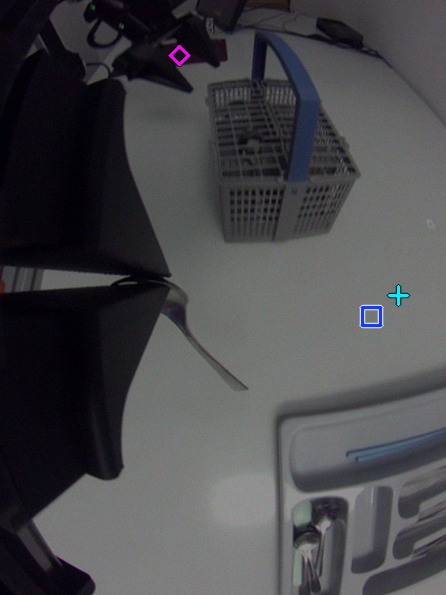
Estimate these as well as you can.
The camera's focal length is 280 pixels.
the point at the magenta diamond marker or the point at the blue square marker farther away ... point at the magenta diamond marker
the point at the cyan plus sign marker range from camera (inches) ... 13
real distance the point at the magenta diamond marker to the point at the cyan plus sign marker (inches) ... 34
